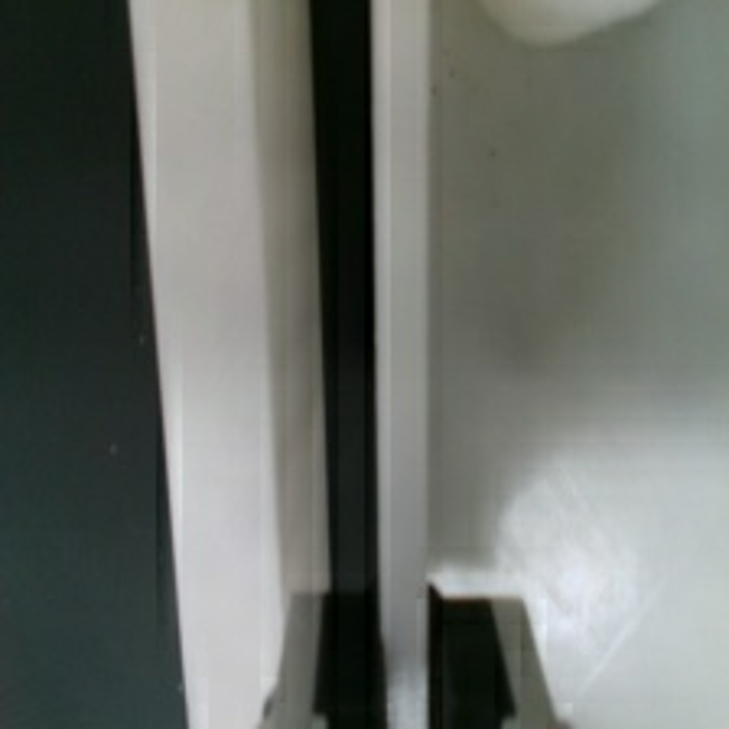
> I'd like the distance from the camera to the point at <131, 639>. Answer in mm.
140
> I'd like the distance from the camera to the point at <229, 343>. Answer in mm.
90
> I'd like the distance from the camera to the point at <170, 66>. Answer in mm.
84
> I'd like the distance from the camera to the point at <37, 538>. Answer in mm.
141
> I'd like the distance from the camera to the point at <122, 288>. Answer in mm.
124
